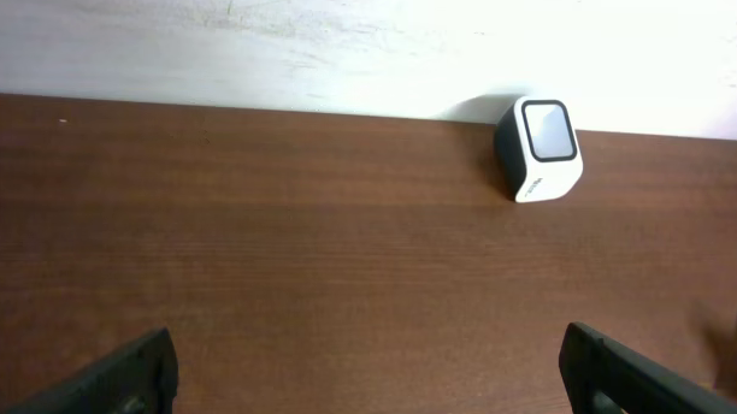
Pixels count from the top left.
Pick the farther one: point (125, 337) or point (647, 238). Point (647, 238) is more distant.
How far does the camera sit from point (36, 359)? Somewhere near 33.9 centimeters.
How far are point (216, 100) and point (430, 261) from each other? Roughly 34.8 centimeters.
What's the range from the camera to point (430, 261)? The camera is 46.4 centimeters from point (430, 261).
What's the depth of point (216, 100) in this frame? Looks like 51.8 centimeters.
